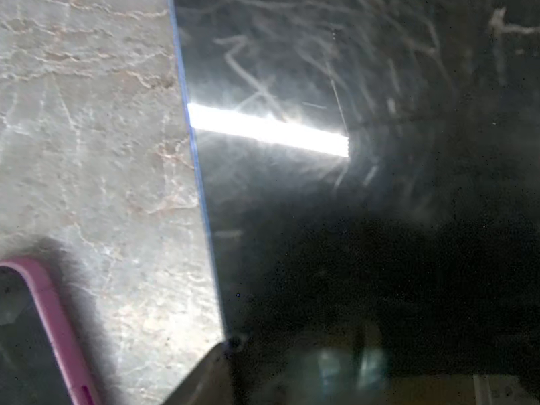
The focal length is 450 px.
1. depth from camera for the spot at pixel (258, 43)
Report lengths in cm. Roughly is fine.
approximately 8 centimetres
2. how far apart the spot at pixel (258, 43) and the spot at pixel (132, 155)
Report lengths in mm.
approximately 112 millimetres
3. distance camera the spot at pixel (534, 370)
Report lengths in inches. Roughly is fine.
approximately 3 inches
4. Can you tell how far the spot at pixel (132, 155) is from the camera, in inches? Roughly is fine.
approximately 7 inches
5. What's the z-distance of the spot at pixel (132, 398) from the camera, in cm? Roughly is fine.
approximately 19 centimetres
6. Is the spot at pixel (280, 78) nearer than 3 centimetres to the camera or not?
no
